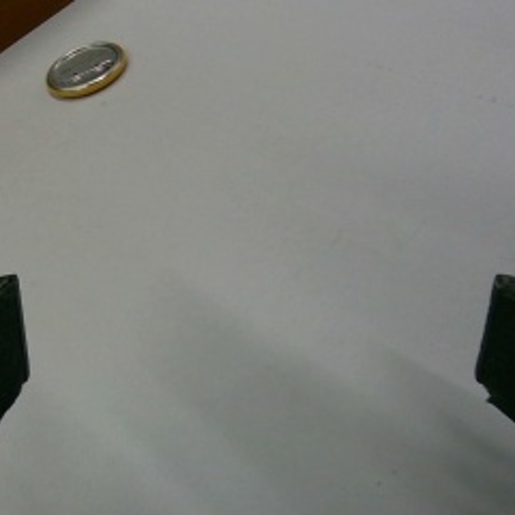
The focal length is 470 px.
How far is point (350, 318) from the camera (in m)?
0.131
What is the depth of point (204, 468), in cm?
11.6
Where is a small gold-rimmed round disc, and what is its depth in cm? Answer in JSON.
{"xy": [86, 69], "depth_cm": 23.6}
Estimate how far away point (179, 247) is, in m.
0.160
